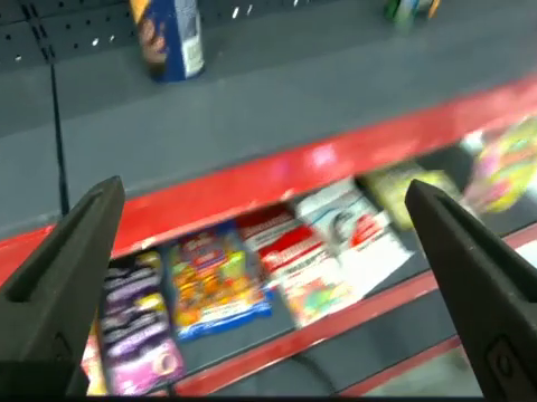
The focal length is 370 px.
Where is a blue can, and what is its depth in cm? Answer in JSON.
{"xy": [167, 18], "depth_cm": 34.2}
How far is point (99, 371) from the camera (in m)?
0.572
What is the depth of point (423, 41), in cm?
42.5
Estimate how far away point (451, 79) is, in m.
0.360
